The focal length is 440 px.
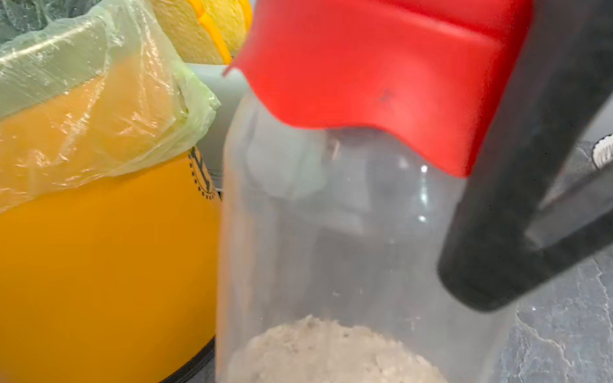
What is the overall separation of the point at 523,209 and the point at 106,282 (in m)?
0.330

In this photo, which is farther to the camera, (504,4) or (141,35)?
(141,35)

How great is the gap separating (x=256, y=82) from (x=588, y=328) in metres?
0.388

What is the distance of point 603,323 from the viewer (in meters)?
0.339

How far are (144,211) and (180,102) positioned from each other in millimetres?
76

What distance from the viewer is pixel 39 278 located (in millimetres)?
319

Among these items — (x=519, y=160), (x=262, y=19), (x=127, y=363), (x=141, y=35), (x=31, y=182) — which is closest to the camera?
(x=519, y=160)

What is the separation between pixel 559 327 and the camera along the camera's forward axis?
34.8 centimetres

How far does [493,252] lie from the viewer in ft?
0.207

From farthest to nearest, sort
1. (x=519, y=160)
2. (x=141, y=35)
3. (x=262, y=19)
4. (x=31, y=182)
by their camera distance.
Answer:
(x=141, y=35) > (x=31, y=182) > (x=262, y=19) > (x=519, y=160)

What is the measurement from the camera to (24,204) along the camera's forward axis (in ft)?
0.957

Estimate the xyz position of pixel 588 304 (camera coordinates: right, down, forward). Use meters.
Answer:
(0.257, 0.098, 0.356)

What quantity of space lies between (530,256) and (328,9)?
0.047 metres

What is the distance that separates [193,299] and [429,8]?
1.215 ft

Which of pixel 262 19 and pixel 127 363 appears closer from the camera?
pixel 262 19

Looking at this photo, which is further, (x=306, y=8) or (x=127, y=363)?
(x=127, y=363)

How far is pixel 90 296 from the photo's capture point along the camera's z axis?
33.8 cm

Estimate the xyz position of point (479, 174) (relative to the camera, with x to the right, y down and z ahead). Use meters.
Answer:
(0.025, -0.002, 0.060)

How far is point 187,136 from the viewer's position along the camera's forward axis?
0.354 meters

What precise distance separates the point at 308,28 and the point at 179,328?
1.189ft

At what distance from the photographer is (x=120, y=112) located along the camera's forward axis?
0.971 ft

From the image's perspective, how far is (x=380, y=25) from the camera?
6.1cm

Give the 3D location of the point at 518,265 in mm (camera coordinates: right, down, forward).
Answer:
(34, 11, 65)
